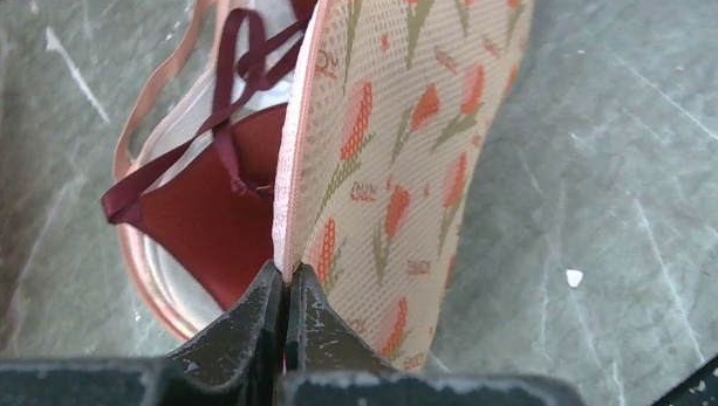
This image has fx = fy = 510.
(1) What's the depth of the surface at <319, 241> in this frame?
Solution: 6.0 inches
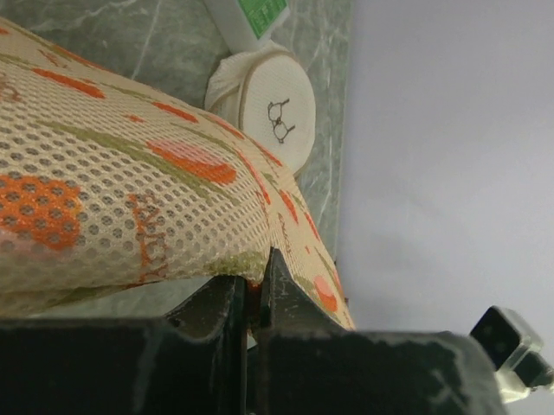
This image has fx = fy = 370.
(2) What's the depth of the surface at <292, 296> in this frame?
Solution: 3.7 inches
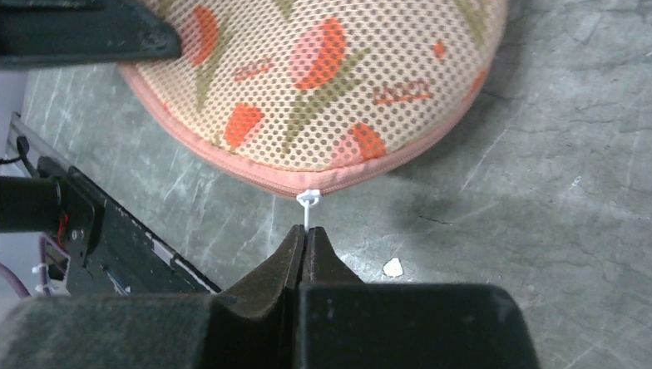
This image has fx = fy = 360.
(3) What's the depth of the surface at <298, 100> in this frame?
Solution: 5.6 inches
